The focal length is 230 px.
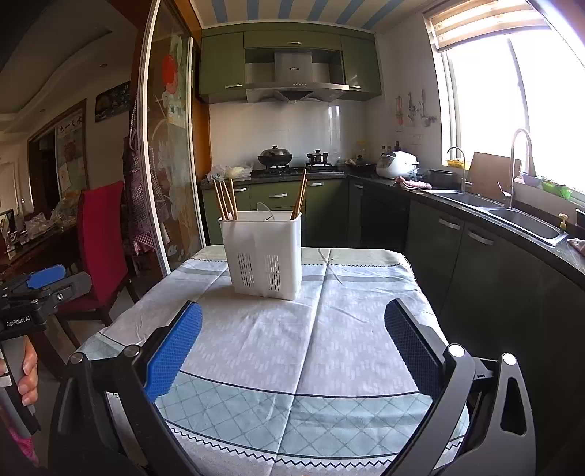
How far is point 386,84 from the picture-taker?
166.9cm

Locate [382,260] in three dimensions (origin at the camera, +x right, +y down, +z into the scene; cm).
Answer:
(23.3, 4.8, 53.9)

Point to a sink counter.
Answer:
(512,216)

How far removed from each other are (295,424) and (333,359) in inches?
4.38

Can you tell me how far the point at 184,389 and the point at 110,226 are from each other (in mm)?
1106

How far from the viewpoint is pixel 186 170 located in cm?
146.3

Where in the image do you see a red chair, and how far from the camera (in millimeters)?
[102,238], 847 millimeters

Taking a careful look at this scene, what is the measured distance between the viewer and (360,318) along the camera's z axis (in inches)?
13.90

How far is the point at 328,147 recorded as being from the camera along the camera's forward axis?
2.256 meters

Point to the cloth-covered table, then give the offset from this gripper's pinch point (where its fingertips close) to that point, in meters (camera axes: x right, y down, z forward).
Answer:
(311, 329), offset (0.032, 0.103, 0.209)

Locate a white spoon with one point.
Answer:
(264, 208)

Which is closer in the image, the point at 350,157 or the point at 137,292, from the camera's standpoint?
the point at 137,292

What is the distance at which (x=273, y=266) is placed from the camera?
15.50 inches

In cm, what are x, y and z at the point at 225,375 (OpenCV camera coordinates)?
(-8.8, 18.0, 25.6)

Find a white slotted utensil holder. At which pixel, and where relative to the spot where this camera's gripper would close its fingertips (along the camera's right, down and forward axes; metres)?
(264, 252), offset (-0.046, -0.017, 0.257)

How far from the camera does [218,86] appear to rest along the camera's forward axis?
156.3cm

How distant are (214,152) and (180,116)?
0.854 metres

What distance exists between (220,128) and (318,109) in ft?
3.458

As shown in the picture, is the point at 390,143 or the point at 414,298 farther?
the point at 390,143

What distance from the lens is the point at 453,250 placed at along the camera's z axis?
30.34 inches

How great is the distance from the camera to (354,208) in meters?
1.838

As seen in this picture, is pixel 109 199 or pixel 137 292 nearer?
pixel 109 199
